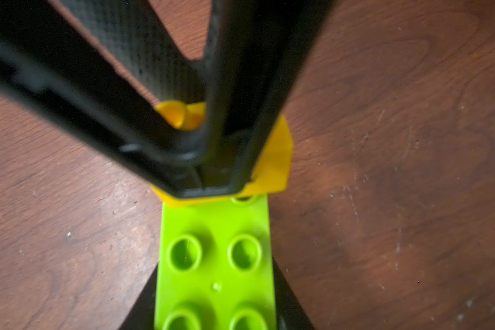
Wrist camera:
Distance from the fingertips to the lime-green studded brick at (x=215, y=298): 0.034 metres.
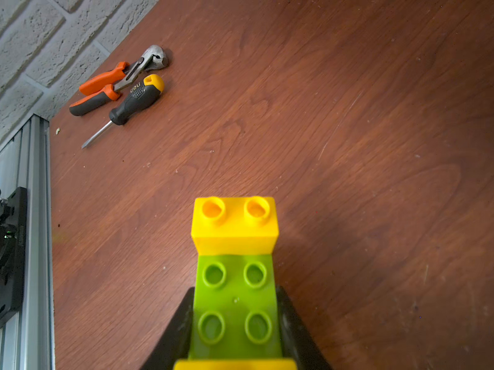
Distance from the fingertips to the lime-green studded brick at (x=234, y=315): 0.020 metres.
